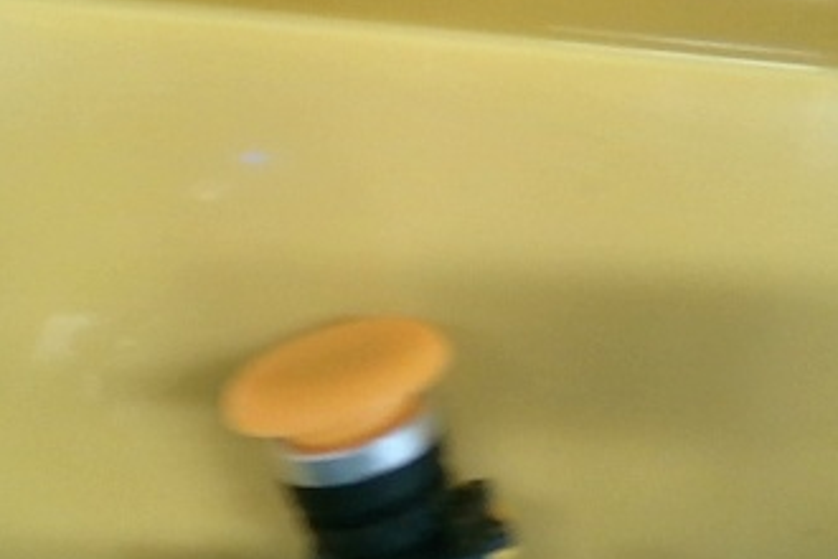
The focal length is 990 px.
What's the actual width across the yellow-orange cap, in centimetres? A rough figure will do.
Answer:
approx. 4 centimeters
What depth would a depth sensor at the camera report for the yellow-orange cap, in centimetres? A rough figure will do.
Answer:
approx. 17 centimeters
